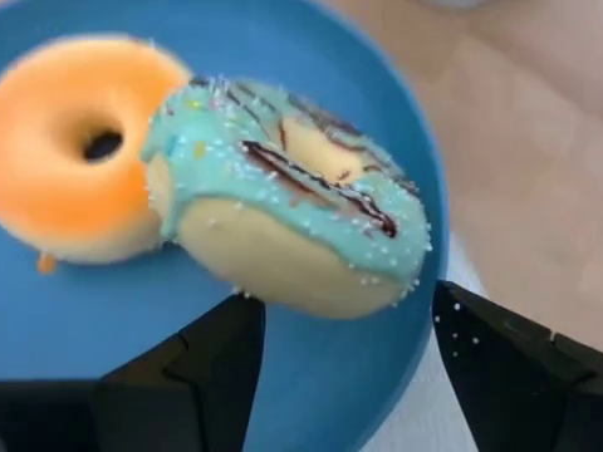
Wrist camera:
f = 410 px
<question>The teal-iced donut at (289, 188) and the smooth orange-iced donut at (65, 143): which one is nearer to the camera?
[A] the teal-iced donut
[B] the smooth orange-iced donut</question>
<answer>[A]</answer>
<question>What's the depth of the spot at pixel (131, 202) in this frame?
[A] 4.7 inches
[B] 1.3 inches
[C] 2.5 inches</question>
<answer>[A]</answer>
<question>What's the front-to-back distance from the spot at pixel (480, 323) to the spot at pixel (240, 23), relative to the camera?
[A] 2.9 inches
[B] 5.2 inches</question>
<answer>[A]</answer>
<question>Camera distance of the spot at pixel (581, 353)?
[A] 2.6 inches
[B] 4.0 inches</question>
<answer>[A]</answer>
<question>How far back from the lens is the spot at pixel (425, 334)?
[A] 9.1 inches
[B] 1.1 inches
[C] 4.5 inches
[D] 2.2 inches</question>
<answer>[C]</answer>
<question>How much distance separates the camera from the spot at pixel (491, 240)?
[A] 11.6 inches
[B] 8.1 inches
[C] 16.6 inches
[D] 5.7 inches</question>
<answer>[D]</answer>
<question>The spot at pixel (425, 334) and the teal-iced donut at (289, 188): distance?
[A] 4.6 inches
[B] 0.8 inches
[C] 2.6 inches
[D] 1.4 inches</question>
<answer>[C]</answer>
